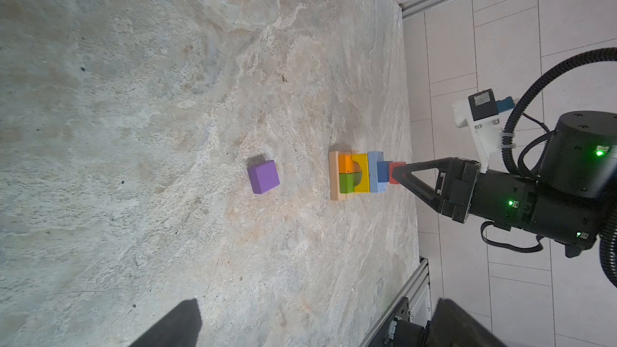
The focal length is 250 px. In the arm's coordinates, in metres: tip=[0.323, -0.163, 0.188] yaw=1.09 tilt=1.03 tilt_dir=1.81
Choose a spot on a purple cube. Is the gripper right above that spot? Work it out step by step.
Purple cube: at (263, 173)
Spot straight below the gripper: (139, 257)
Gap right in the picture ≈ 0.110 m
Gap up in the picture ≈ 0.073 m
Picture right, in the arm's axes = (cos(yaw), sin(yaw)) = (cos(1.09), sin(1.09)) = (0.462, 0.887)
Picture up, in the arm's axes = (-sin(yaw), cos(yaw)) = (-0.887, 0.462)
Move = gap right · picture right + gap up · picture up = 0.110 · (0.462, 0.887) + 0.073 · (-0.887, 0.462) = (-0.014, 0.131) m
Target = tip + move = (0.323, -0.163) + (-0.014, 0.131) = (0.309, -0.032) m
Distance to move = √((-0.014)² + 0.131²) = 0.132 m
Lined up (within 0.02 m)? 0.132 ≥ 0.02, so no
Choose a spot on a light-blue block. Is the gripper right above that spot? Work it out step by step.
Light-blue block: at (375, 155)
Spot straight below the gripper: (139, 257)
Gap right in the picture ≈ 0.283 m
Gap up in the picture ≈ 0.109 m
Picture right, in the arm's axes = (cos(yaw), sin(yaw)) = (cos(1.09), sin(1.09)) = (0.462, 0.887)
Picture up, in the arm's axes = (-sin(yaw), cos(yaw)) = (-0.887, 0.462)
Move = gap right · picture right + gap up · picture up = 0.283 · (0.462, 0.887) + 0.109 · (-0.887, 0.462) = (0.034, 0.301) m
Target = tip + move = (0.323, -0.163) + (0.034, 0.301) = (0.357, 0.138) m
Distance to move = √(0.034² + 0.301²) = 0.303 m
Lined up (within 0.02 m)? 0.303 ≥ 0.02, so no
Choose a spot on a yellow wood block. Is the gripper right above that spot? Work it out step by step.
Yellow wood block: at (335, 196)
Spot straight below the gripper: (139, 257)
Gap right in the picture ≈ 0.266 m
Gap up in the picture ≈ 0.052 m
Picture right, in the arm's axes = (cos(yaw), sin(yaw)) = (cos(1.09), sin(1.09)) = (0.462, 0.887)
Picture up, in the arm's axes = (-sin(yaw), cos(yaw)) = (-0.887, 0.462)
Move = gap right · picture right + gap up · picture up = 0.266 · (0.462, 0.887) + 0.052 · (-0.887, 0.462) = (0.077, 0.260) m
Target = tip + move = (0.323, -0.163) + (0.077, 0.260) = (0.400, 0.097) m
Distance to move = √(0.077² + 0.260²) = 0.271 m
Lined up (within 0.02 m)? 0.271 ≥ 0.02, so no
